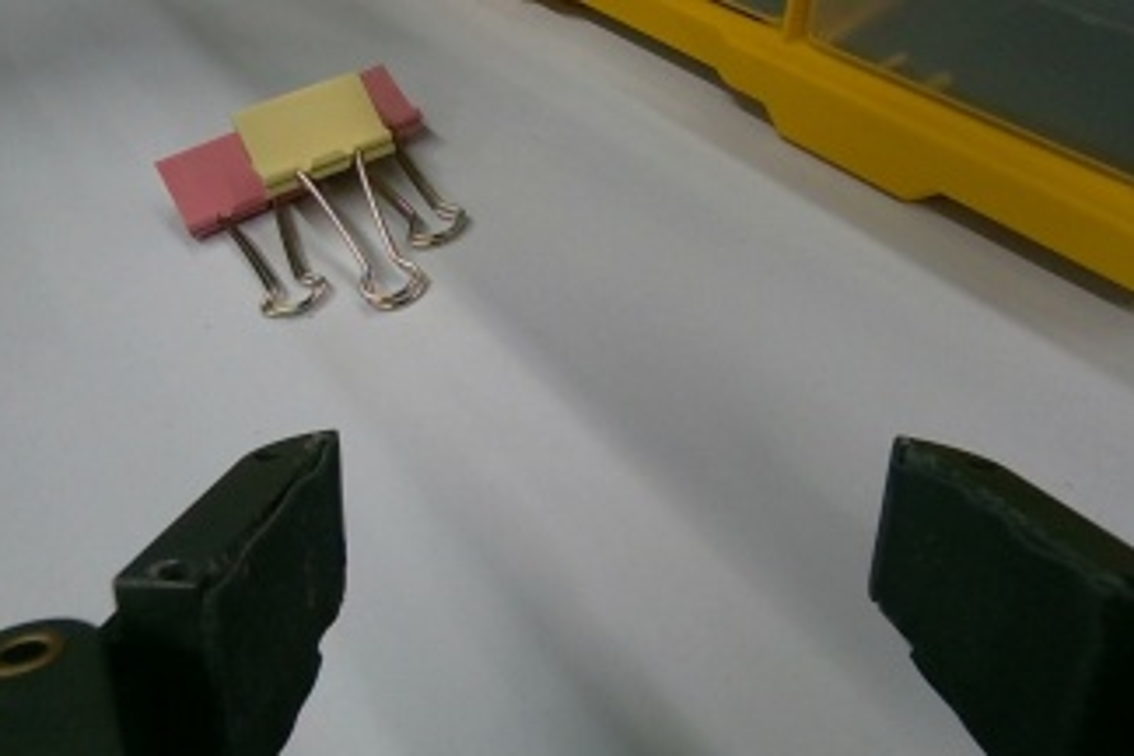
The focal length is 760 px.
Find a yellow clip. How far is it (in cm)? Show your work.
Pixel: (306, 131)
Edge pixels: (251, 156), (371, 110)
Span in pixels = sqrt((371 - 251)^2 + (156 - 110)^2) = 129 px
Actual span ≈ 3.9 cm
Depth = focal length * actual span / span in pixels = 760 * 3.9 / 129 = 23.0 cm
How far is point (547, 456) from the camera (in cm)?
18.5
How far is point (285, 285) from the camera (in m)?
0.233
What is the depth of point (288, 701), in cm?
7.6
